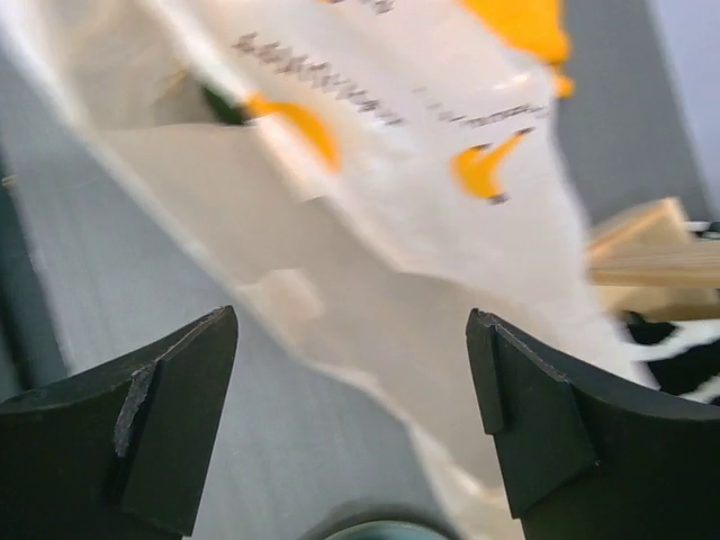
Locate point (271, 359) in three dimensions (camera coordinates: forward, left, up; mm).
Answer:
(408, 83, -83)

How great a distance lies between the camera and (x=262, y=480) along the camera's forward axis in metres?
0.401

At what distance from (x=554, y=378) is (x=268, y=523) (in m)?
0.396

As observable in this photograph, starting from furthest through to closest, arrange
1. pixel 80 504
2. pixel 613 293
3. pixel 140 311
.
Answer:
pixel 613 293 → pixel 140 311 → pixel 80 504

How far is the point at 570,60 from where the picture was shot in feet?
1.613

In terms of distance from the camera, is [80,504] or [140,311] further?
[140,311]

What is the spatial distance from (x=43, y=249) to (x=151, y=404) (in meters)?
0.376

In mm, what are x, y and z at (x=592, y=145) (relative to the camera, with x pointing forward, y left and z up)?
(492, -259, 139)

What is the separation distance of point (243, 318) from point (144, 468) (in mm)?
332

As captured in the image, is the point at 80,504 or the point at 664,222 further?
the point at 664,222

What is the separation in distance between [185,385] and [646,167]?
56.7 centimetres

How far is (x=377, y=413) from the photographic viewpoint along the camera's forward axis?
1.399ft

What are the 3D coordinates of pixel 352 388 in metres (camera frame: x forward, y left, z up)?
(0.423, 0.009, -0.114)

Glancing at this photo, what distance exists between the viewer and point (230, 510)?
0.395 m

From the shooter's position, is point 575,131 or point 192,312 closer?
point 192,312

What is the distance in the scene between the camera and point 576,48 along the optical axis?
0.494 m

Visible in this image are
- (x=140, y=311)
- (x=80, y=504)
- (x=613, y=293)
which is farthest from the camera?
(x=613, y=293)

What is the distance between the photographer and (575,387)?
0.083m

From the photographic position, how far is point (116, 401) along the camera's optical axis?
7.3 centimetres

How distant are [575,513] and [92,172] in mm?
431

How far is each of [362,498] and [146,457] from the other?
1.270 ft

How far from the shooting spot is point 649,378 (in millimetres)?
426

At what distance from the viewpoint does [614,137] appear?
19.60 inches
